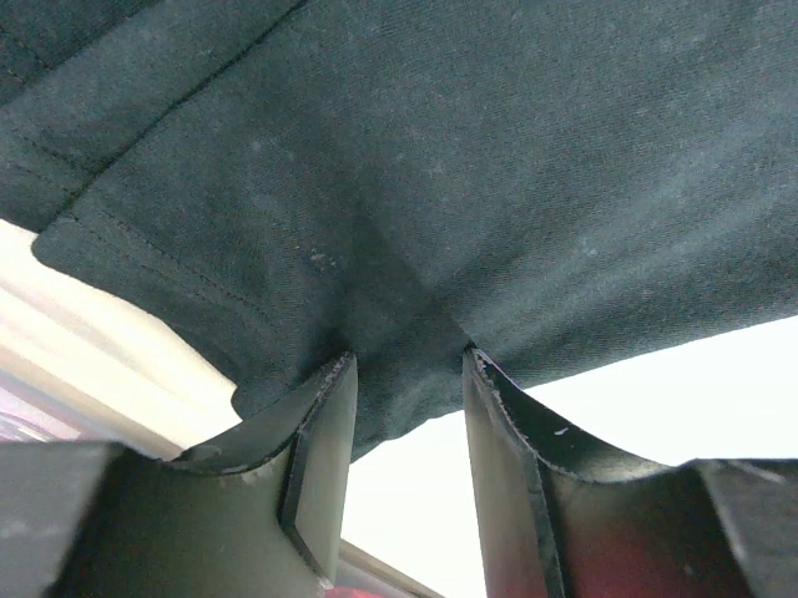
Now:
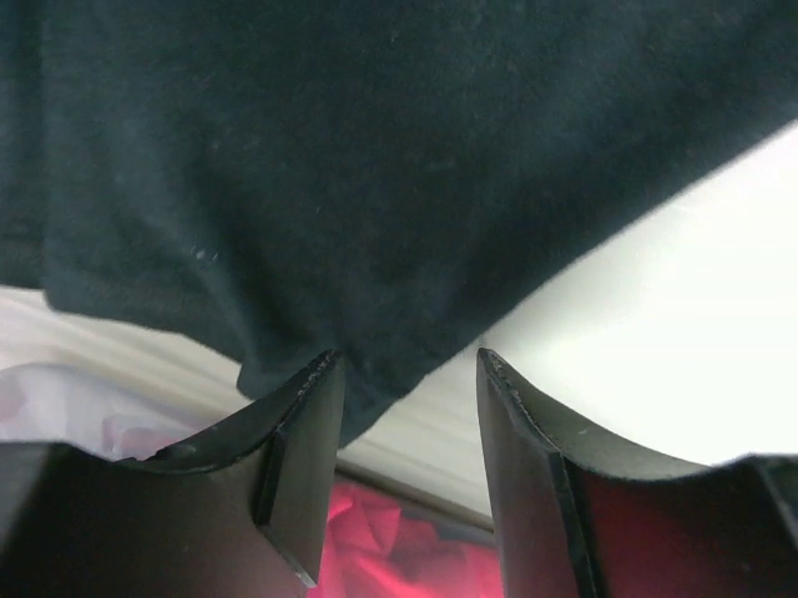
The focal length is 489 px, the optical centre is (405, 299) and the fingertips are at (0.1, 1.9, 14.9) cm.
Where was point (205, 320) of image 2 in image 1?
[233, 321]
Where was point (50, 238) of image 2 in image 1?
[113, 176]
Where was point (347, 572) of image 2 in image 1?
out of view
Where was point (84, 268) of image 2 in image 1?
[137, 225]
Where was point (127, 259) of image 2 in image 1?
[199, 231]
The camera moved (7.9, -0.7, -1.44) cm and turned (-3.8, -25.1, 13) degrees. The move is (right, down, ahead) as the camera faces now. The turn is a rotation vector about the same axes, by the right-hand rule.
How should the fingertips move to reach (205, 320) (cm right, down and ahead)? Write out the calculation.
Match in image 1: (233, 321)
Lens distortion: small
Corrected for the turn = (233, 321) rotated by (3.8, 25.1, -13) degrees = (458, 300)
Parallax in x = 458 - 205 = 253 px
Pixels from centre = 458 - 405 = 53 px
Depth = (focal length · move right - pixels from centre · move ahead) / parallax = (489 · 7.9 - 53 · (-1.44)) / 253 = (3863.1 - (-76.32)) / 253 = 3939.42 / 253 = 15.6 cm
Right of the camera = (x - centre x) · depth / focal length = (205 - 405) · 15.6 / 489 = -6.4 cm
Down from the camera = (y - centre y) · depth / focal length = (320 - 299) · 15.6 / 489 = 0.7 cm
From the fingertips = (right, down, depth) - fingertips = (-6.4, 0.7, 15.6) - (0.1, 1.9, 14.9) = (-6.5, -1.2, 0.7) cm
Is that point where the fingertips would close? no
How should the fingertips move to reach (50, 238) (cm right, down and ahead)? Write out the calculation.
Match in image 1: (113, 176)
Lens distortion: small
Corrected for the turn = (113, 176) rotated by (3.8, 25.1, -13) degrees = (332, 199)
Parallax in x = 332 - 50 = 282 px
Pixels from centre = 332 - 405 = -73 px
Depth = (focal length · move right - pixels from centre · move ahead) / parallax = (489 · 7.9 - (-73) · (-1.44)) / 282 = (3863.1 - 105.12) / 282 = 3757.98 / 282 = 13.3 cm
Right of the camera ≈ -9.8 cm
Down from the camera ≈ -1.7 cm
From the fingertips = (right, down, depth) - fingertips = (-9.8, -1.7, 13.3) - (0.1, 1.9, 14.9) = (-9.9, -3.6, -1.6) cm
Is that point where the fingertips would close? no
